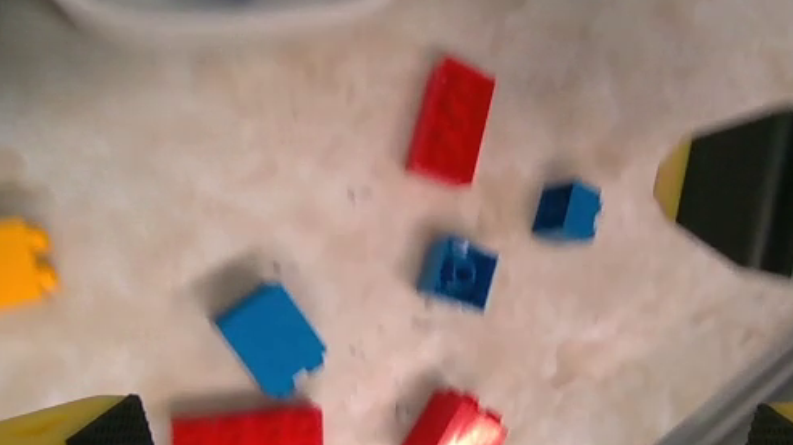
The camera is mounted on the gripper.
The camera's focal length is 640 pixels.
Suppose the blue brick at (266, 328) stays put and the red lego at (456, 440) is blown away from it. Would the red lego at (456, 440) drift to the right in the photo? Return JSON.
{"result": "yes"}

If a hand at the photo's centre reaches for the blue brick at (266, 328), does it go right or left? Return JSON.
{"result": "left"}

